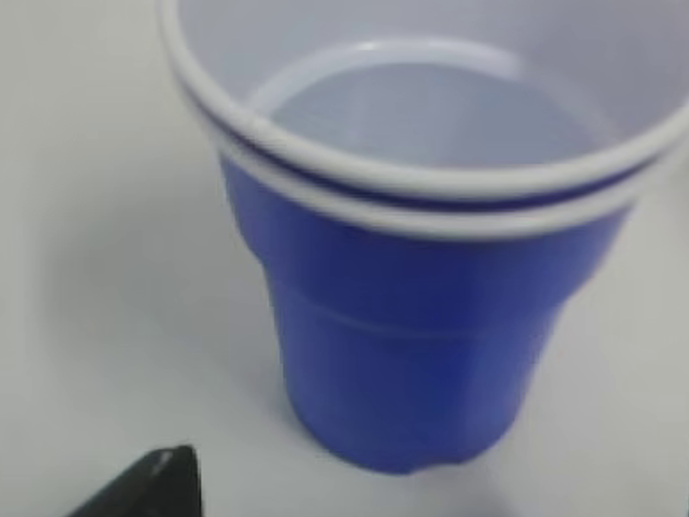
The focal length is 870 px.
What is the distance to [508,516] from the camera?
0.522 ft

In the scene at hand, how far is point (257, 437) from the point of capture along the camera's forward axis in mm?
172

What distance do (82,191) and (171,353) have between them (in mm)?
55

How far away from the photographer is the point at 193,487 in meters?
0.116

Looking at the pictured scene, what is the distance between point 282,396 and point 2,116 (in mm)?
115

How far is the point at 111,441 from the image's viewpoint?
17.2 cm

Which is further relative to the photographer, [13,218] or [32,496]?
[13,218]

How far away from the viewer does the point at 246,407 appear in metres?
0.177

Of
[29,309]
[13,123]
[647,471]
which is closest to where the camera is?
[647,471]

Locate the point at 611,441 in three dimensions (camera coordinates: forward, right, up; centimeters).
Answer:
(16.9, 5.3, -3.6)

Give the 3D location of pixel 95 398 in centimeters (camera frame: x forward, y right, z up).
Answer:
(17.9, -4.9, -2.8)

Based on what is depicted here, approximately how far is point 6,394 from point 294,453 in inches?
2.31

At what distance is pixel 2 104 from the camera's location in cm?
24.1

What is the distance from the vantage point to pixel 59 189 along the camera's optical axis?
0.219m

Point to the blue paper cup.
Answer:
[438,220]

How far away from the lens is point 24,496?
0.165 meters

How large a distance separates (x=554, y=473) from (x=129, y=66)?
162 millimetres

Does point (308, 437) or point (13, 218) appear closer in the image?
point (308, 437)
